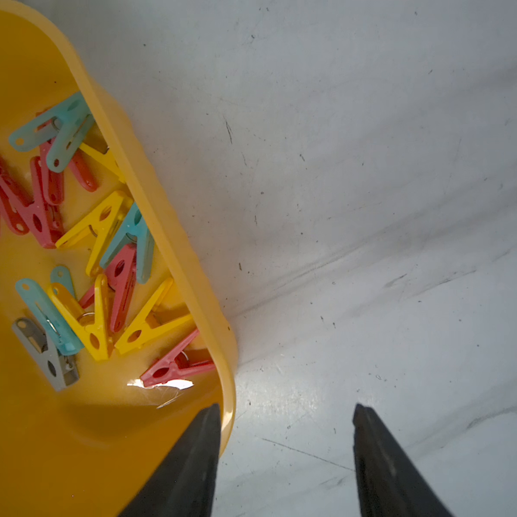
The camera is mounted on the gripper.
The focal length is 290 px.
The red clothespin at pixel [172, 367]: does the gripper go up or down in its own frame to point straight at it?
To aim directly at the red clothespin at pixel [172, 367], the end effector must shift, in its own frame, down.
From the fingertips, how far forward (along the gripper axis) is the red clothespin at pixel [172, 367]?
The gripper's remaining advance to be level with the red clothespin at pixel [172, 367] is 79 mm.
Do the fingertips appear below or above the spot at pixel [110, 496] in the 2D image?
The fingertips appear above the spot at pixel [110, 496] in the 2D image.
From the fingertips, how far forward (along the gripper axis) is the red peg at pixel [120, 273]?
The gripper's remaining advance to be level with the red peg at pixel [120, 273] is 102 mm.
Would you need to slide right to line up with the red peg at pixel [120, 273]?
no
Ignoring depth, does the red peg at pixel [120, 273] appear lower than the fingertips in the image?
No.
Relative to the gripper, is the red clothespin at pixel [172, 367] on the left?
yes
